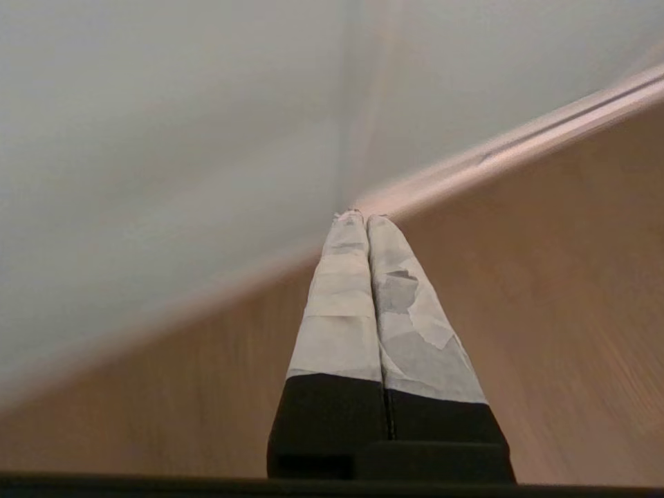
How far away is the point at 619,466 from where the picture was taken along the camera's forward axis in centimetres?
78.8

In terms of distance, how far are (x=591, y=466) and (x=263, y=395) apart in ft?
1.959

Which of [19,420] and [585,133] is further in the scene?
[585,133]

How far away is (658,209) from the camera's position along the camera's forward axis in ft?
3.056

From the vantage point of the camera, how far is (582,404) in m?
0.821

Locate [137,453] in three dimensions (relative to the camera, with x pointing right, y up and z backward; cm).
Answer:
(-34.5, -36.2, -77.4)

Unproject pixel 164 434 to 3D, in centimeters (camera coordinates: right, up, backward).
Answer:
(-30.0, -33.2, -78.3)

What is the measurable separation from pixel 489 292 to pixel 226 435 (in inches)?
22.15

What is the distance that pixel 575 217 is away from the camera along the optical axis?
923 millimetres

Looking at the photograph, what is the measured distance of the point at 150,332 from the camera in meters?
0.812

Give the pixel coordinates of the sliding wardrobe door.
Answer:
[106,173]

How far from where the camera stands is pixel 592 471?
0.787 metres

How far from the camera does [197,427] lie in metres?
0.789

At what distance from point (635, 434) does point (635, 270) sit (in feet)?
1.016

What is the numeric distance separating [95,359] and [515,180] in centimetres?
89.8

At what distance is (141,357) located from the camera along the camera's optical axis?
32.01 inches
